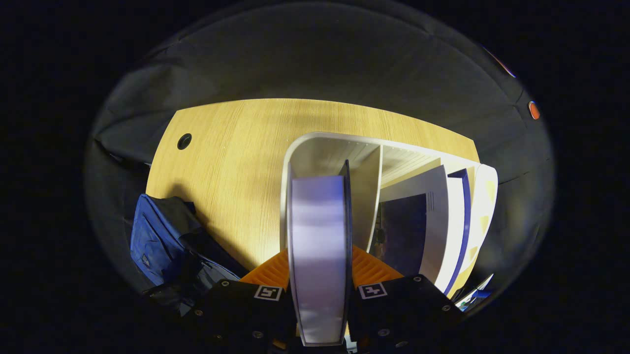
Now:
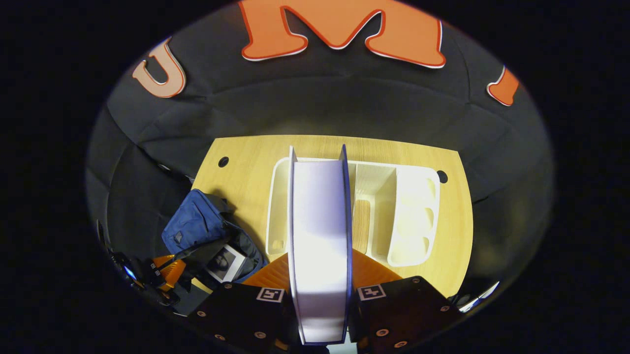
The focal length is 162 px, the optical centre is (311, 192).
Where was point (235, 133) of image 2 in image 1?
[201, 99]
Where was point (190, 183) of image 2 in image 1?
[147, 174]
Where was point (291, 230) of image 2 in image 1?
moved
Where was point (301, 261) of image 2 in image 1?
moved
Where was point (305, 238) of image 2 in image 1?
moved
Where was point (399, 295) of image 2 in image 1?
on the gripper
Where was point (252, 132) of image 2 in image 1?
[227, 95]
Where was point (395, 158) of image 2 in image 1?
[424, 141]
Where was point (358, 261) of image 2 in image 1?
on the gripper
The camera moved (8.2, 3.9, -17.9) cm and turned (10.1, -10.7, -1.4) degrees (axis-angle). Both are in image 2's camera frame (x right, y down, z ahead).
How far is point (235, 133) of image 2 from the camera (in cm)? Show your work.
Same point in image 1: (201, 99)
Lens distortion: too large to triangulate
Depth ~ 54.8 cm
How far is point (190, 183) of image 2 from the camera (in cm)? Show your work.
Same point in image 1: (147, 174)
Lens distortion: too large to triangulate
Depth ~ 75.3 cm
